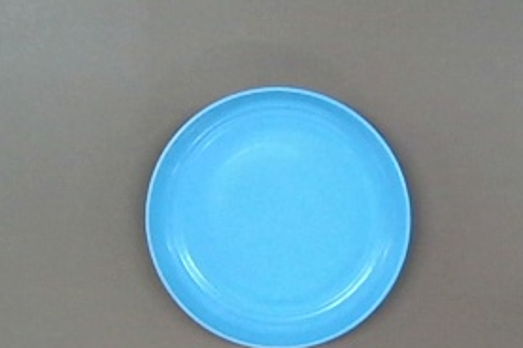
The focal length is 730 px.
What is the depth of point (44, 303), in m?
0.585
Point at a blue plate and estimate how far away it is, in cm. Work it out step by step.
Position in the image: (280, 208)
Endpoints: (146, 218), (410, 218)
Span in pixels = 410 - 146 = 264 px
Real span ≈ 20.1 cm
Distance from the camera = focal length × real span / span in pixels = 730 × 20.1 / 264 = 55.6 cm
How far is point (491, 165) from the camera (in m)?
0.568
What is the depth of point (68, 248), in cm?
57.8
